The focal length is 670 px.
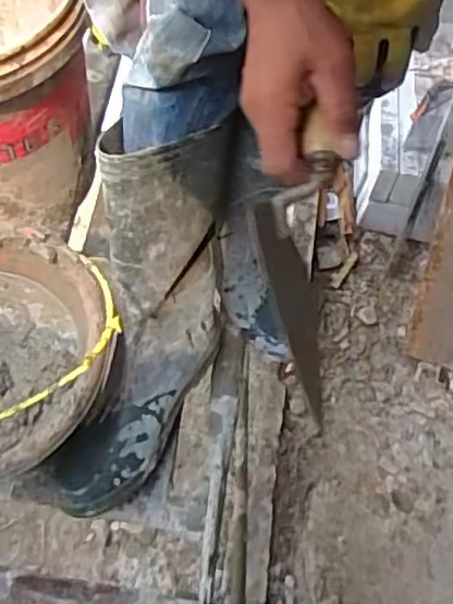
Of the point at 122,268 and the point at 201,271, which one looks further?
the point at 201,271

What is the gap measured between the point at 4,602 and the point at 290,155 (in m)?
0.618

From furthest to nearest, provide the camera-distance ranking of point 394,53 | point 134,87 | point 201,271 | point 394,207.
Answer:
point 394,207
point 201,271
point 134,87
point 394,53

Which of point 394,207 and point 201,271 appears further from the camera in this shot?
point 394,207

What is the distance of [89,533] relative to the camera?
2416mm

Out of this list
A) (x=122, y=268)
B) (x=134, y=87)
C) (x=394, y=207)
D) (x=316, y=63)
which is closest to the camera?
(x=316, y=63)

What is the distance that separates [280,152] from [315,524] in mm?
2220

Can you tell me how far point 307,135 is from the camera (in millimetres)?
438

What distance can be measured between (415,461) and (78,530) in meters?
1.192

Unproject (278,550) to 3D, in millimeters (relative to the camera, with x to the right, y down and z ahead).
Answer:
(161, 779, 2450)

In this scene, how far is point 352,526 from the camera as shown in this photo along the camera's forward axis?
2499 millimetres

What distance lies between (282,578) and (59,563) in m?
0.719

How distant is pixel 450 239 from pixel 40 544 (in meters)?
1.813

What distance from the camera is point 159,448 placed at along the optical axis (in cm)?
80.7

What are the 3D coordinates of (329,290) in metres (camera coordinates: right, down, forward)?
(0.418, -0.067, 2.842)

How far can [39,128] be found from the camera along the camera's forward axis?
768mm

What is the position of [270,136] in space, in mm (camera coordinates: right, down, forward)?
(29, -109, 430)

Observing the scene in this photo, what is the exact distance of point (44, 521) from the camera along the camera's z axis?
2.440 metres

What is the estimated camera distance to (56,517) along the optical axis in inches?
96.33

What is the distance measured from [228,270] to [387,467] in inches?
74.77

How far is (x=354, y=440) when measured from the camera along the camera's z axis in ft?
8.639

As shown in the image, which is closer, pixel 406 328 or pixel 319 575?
pixel 319 575

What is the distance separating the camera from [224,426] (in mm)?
859
